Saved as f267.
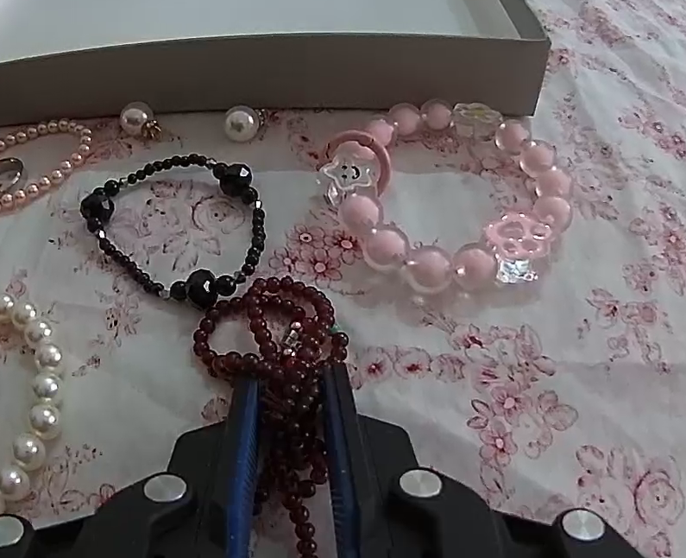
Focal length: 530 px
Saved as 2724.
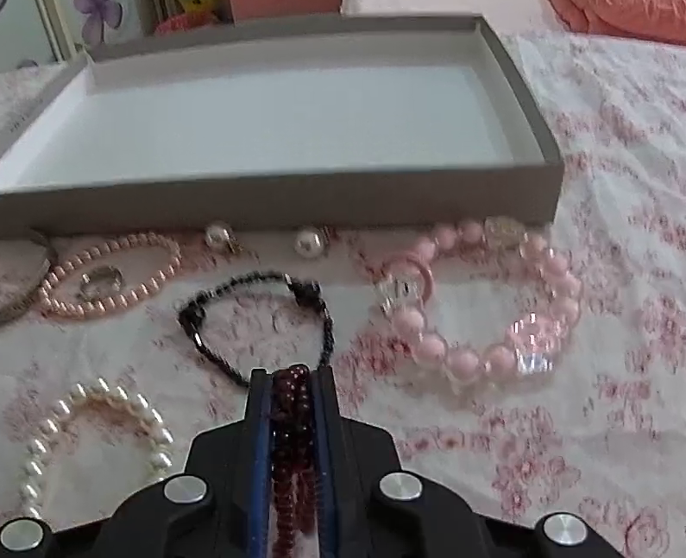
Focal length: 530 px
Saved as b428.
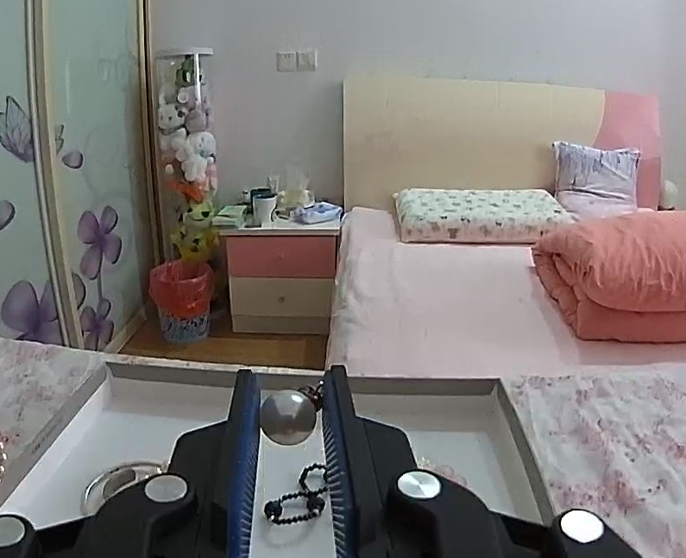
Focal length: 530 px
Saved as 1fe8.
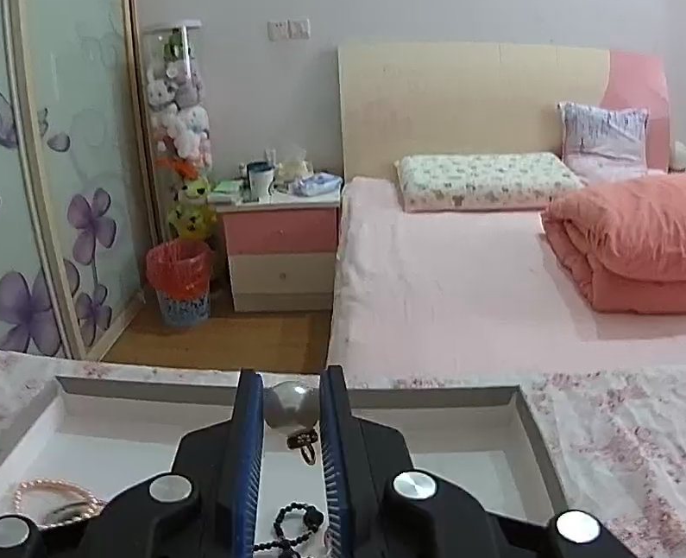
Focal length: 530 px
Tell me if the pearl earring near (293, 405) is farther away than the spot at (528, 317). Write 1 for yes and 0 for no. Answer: 0
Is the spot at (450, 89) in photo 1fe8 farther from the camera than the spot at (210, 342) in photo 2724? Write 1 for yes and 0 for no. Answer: 1
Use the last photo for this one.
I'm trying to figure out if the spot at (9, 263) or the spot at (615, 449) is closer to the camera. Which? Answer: spot at (615, 449)
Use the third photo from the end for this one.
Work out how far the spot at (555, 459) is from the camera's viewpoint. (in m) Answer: 0.160
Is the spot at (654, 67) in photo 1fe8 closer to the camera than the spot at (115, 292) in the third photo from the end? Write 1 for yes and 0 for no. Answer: 0
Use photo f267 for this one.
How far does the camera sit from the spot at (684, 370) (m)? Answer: 0.133
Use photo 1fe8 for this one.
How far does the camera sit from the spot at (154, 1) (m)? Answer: 1.985
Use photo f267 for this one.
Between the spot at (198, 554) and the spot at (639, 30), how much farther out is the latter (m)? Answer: 0.198
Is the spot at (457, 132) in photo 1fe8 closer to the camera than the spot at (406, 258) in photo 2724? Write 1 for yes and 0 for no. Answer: 0
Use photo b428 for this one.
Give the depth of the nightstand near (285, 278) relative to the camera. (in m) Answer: 2.108
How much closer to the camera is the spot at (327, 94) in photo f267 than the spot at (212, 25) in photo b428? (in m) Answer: 1.924
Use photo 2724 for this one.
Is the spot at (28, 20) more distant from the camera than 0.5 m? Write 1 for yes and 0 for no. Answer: 1
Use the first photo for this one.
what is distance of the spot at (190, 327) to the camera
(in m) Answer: 0.141
